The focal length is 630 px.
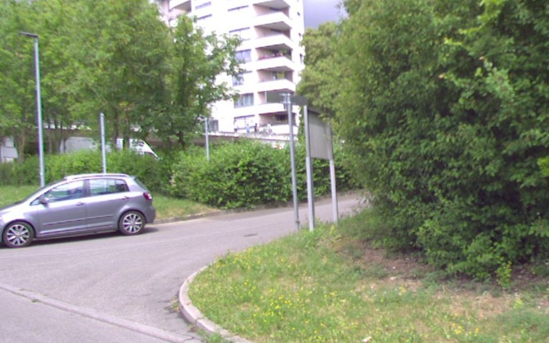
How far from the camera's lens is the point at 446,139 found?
20.0 feet

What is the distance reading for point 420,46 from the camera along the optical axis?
6.05m

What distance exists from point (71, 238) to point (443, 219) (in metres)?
11.3

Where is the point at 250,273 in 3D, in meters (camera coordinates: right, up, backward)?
(-0.31, -1.37, -8.68)

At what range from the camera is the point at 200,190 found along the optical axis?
67.4 feet

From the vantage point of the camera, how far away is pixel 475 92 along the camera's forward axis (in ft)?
19.0

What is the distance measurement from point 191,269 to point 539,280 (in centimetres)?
635

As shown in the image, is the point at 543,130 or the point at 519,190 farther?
the point at 519,190

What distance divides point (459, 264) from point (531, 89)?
2.18 meters

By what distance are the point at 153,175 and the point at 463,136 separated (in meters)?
18.4

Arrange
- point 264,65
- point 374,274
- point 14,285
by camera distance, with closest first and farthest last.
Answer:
point 374,274
point 14,285
point 264,65

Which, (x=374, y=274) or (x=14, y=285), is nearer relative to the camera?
(x=374, y=274)

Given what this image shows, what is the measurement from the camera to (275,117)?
8046 centimetres

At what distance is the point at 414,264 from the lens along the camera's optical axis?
297 inches

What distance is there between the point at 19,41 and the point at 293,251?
2783 centimetres

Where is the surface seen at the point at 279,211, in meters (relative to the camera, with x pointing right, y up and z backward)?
(0.22, -1.34, -21.79)

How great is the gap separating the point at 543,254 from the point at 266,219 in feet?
43.3

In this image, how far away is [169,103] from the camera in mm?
23015

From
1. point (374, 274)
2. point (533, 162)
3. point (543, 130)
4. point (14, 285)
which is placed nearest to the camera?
point (543, 130)

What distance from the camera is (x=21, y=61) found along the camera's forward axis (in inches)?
1264

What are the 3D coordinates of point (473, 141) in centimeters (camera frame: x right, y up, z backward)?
(192, 28, -587)

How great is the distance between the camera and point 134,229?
16.4 m

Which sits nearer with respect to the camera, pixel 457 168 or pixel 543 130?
pixel 543 130
